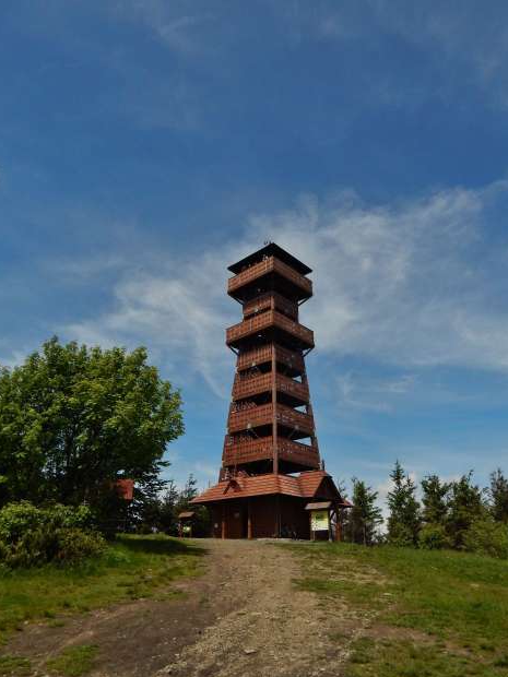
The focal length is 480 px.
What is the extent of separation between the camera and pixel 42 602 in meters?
12.8

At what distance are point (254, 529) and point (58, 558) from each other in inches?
987

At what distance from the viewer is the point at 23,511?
1721cm

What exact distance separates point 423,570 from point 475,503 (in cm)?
3263

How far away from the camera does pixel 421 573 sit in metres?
19.3

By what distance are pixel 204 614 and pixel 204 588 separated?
3260mm

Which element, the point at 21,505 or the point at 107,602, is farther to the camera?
the point at 21,505

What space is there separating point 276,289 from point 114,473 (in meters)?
32.2

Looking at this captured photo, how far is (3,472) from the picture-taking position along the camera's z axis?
62.9 feet

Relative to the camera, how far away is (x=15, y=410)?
1964 centimetres

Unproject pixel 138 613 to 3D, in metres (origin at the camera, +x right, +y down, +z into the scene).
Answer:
(-3.04, 7.21, 12.44)

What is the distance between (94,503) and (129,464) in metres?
2.28

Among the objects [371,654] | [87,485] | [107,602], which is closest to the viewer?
[371,654]

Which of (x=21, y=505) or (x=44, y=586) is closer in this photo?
(x=44, y=586)

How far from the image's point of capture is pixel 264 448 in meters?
41.1

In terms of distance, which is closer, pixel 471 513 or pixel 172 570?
pixel 172 570

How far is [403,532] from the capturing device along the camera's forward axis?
47569mm

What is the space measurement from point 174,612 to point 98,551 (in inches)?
245

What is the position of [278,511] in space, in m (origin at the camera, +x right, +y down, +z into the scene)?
(1.88, 13.68, 37.62)

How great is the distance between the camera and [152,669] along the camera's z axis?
8749 millimetres

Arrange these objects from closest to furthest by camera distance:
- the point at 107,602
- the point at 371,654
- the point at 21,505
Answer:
the point at 371,654 → the point at 107,602 → the point at 21,505

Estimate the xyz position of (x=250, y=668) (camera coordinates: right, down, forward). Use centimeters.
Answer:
(-6, 619, 890)

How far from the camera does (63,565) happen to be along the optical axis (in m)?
16.2
